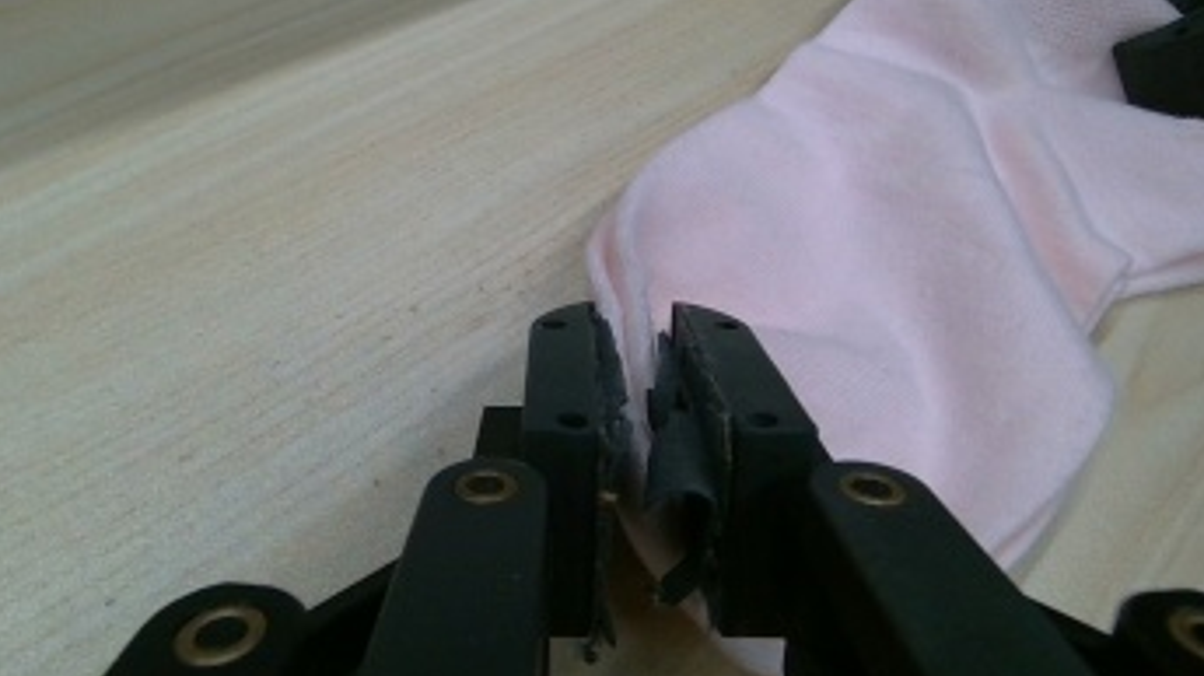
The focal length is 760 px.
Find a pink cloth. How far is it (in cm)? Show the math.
Pixel: (918, 208)
Endpoints: (766, 88), (1108, 372)
Size in the image = sqrt((1108 - 766)**2 + (372 - 88)**2) = 445 px
Physical size ~ 7.7 cm
Distance from the camera = focal length * physical size / size in the image = 760 * 7.7 / 445 = 13.2 cm
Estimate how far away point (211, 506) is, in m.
0.10
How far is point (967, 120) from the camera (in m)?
0.15
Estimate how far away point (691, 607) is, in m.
0.09
